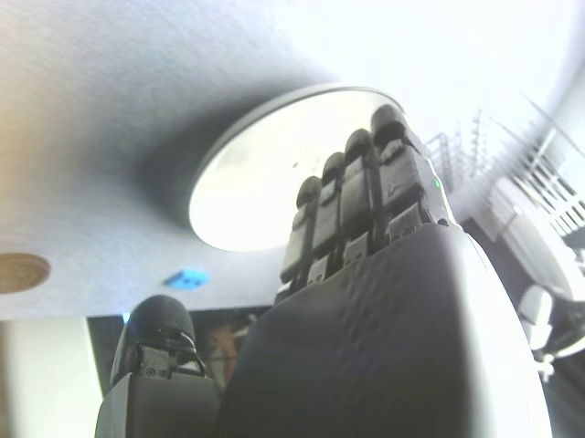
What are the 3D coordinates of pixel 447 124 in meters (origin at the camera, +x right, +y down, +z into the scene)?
(0.146, -0.119, 0.328)

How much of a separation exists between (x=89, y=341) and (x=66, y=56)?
543mm

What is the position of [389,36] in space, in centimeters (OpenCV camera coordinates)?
(5.0, -12.8, 19.5)

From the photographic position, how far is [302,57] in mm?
177

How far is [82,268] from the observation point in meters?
0.247

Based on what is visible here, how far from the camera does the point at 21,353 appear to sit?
0.467 meters

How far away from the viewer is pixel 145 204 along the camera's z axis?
0.219 meters

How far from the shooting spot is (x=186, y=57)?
14.7 cm

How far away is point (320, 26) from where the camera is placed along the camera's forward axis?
16.7 centimetres

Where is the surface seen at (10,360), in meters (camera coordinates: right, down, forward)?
(-0.478, 0.203, 0.459)

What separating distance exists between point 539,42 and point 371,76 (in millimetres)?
197

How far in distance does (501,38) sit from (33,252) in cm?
39.8

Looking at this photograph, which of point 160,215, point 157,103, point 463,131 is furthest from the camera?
point 463,131

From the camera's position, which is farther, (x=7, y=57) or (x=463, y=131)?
(x=463, y=131)

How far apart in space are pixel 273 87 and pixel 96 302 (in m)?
0.278

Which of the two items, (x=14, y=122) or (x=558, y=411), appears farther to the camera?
(x=558, y=411)

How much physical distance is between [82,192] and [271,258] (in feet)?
0.857

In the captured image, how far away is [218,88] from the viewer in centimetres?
16.8

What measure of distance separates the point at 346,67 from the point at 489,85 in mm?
188

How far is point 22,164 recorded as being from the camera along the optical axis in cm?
15.1

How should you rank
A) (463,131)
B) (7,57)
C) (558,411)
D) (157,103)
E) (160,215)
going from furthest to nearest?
(558,411) > (463,131) > (160,215) > (157,103) > (7,57)

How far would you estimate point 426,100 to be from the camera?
0.273m

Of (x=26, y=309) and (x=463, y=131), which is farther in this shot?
(x=463, y=131)
